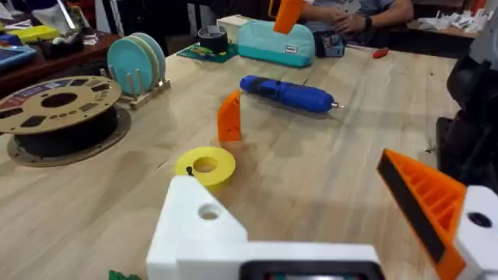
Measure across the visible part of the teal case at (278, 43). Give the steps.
Actual span: about 22.5 cm
Edges: (237, 39), (314, 47)
Span in pixels = sqrt((314 - 237)^2 + (47 - 39)^2) = 77 px
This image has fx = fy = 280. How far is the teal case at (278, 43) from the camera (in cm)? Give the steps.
Depth = focal length * actual span / span in pixels = 280 * 22.5 / 77 = 81.8 cm
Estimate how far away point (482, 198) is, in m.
0.151
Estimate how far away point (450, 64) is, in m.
0.774
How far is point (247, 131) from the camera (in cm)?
51.9
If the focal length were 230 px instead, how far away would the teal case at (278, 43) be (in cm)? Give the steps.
Depth = focal length * actual span / span in pixels = 230 * 22.5 / 77 = 67.2 cm
